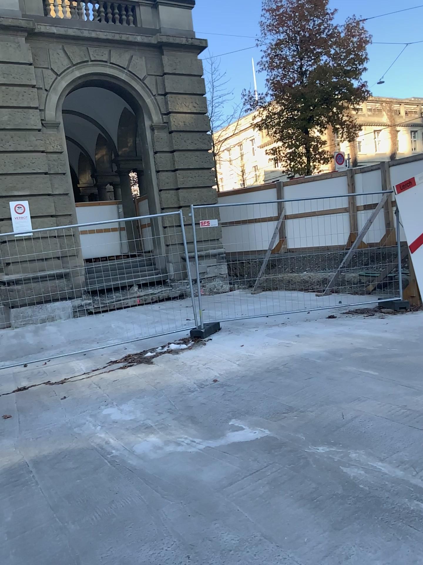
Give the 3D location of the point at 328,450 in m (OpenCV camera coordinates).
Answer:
(0.78, 1.15, 3.09)

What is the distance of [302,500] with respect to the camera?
258 cm

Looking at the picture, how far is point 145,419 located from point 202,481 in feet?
4.14

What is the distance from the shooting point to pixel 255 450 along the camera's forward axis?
3.25 m

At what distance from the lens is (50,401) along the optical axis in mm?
4828

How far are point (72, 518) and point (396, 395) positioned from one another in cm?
260

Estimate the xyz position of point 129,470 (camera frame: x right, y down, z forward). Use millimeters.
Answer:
(-555, 1334, 3227)

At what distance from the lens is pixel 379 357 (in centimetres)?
473

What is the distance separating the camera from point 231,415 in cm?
393

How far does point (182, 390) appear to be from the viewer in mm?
4680

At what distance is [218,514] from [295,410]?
143 centimetres

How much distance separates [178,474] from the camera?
121 inches

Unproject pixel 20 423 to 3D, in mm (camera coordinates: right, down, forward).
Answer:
(-1769, 1365, 4340)

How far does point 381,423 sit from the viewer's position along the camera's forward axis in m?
3.35

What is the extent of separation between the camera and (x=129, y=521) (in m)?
2.61
